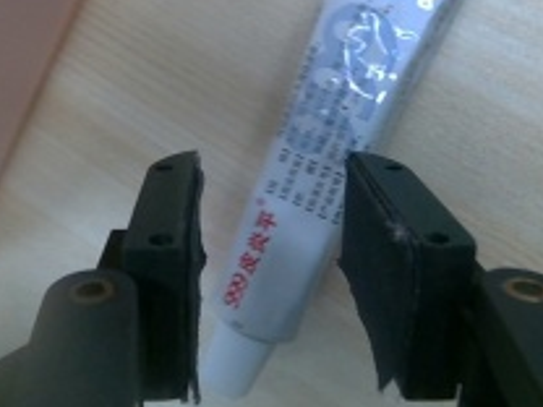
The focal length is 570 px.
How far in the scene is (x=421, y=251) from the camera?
0.238 feet

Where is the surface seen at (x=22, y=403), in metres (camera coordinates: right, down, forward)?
(-0.023, 0.018, 0.051)

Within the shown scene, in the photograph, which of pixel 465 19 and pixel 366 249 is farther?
pixel 465 19

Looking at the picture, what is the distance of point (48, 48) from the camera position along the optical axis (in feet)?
0.43

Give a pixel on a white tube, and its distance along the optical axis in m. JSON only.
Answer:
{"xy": [364, 71], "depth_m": 0.113}

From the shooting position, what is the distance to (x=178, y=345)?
0.07 m

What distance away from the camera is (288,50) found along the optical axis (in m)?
0.13

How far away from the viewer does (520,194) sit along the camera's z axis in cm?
12.8

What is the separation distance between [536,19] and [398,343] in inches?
3.11

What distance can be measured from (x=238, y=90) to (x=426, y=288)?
0.244ft

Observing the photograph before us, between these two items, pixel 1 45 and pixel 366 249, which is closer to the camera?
pixel 366 249

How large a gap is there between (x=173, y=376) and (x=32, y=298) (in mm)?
94

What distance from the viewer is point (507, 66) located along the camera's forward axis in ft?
0.40

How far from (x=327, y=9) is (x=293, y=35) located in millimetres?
15

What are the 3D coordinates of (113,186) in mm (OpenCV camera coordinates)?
(-41, -4, 142)

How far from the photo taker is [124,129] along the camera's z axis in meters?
0.14

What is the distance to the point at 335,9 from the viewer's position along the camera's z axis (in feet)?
0.37
